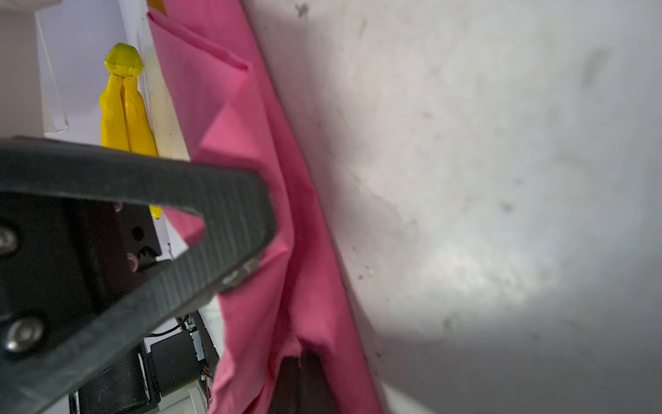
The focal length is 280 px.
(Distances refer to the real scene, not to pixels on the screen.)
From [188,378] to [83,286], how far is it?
33.5 cm

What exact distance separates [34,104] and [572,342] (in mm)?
157

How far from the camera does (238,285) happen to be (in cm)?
6.7

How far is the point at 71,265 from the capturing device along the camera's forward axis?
0.226 feet

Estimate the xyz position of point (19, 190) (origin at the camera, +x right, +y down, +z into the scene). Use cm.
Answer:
(-6.8, -0.3, 5.4)

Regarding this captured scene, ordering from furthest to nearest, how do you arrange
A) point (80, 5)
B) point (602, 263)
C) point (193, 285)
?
point (80, 5) > point (193, 285) > point (602, 263)

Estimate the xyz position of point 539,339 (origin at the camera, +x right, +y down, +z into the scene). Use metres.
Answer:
(0.032, 0.019, 0.048)

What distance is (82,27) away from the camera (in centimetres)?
43.6

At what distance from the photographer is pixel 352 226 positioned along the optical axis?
0.08 m

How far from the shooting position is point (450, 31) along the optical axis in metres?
0.05

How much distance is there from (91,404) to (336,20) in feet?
1.28

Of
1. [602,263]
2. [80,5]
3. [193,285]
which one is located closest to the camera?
[602,263]

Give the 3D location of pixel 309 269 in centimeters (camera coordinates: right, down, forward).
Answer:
(-0.7, 1.8, 8.5)

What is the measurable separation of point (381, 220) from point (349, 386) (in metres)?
0.05

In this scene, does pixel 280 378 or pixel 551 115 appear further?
pixel 280 378

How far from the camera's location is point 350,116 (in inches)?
2.59

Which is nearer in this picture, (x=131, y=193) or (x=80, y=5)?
(x=131, y=193)

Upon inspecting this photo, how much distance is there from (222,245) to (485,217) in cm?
5.0

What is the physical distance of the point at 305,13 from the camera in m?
0.07

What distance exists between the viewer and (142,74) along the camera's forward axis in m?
0.36

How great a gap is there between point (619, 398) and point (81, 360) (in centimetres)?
9.6

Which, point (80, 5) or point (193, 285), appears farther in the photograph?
point (80, 5)

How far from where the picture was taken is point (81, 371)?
5.8 centimetres
